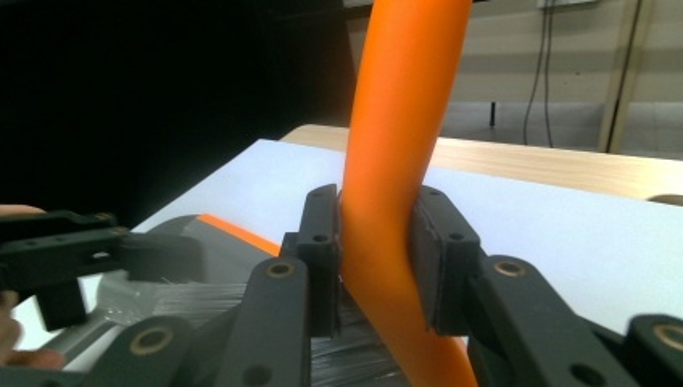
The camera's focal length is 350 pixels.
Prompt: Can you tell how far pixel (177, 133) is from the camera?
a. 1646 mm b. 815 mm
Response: b

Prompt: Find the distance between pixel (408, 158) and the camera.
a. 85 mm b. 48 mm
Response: a

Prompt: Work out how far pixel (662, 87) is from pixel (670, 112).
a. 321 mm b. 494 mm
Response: a

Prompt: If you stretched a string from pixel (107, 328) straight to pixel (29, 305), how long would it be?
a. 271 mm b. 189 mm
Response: b

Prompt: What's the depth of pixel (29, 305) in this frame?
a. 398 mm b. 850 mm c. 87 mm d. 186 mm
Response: a

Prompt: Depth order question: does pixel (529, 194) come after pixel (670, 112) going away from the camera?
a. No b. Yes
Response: a

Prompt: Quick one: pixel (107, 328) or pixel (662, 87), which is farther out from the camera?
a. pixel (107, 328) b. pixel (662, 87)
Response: b

